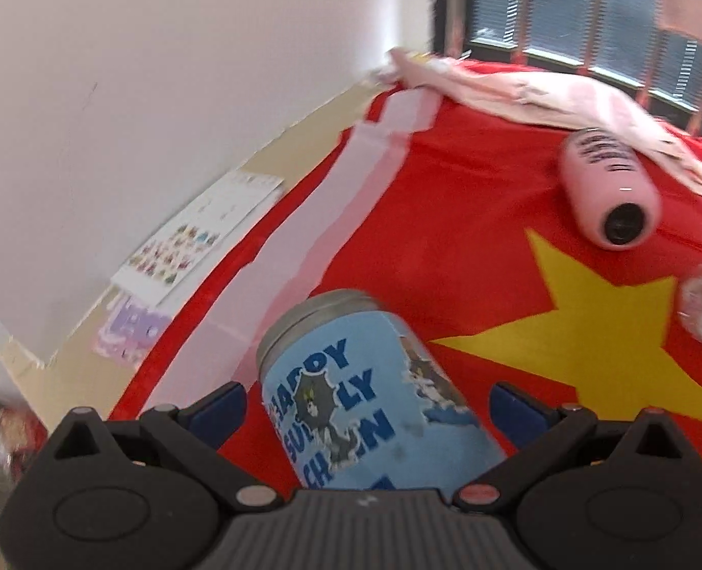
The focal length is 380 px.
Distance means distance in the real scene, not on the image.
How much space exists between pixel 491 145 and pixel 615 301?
0.22 m

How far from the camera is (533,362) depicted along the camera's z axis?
21.7cm

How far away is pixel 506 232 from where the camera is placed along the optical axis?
303mm

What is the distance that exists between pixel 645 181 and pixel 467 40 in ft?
1.85

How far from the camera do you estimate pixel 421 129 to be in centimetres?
41.9

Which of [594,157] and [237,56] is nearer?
[594,157]

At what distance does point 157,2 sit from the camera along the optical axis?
8.74 inches

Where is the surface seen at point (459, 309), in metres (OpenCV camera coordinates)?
(0.073, 0.016, 0.249)

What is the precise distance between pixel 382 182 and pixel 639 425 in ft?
1.05

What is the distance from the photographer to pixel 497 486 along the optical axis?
60mm

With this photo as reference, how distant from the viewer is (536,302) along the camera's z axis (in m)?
0.25

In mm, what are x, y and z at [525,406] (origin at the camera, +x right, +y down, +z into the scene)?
(54, 38, 106)

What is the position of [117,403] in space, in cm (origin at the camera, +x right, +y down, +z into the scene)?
(-15.8, 7.8, 21.3)

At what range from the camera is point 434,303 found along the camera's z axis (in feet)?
0.83

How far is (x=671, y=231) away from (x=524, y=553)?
417 mm

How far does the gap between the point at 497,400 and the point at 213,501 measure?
0.342 feet

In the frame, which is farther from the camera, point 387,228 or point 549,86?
point 549,86

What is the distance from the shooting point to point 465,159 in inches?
14.46

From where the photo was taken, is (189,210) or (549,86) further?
(549,86)

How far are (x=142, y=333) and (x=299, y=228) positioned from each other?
0.15 m

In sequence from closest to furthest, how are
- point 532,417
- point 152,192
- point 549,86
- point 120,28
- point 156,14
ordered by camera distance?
point 532,417
point 120,28
point 156,14
point 152,192
point 549,86

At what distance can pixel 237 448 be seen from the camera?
194mm

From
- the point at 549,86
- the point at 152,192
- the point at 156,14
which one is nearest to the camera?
the point at 156,14
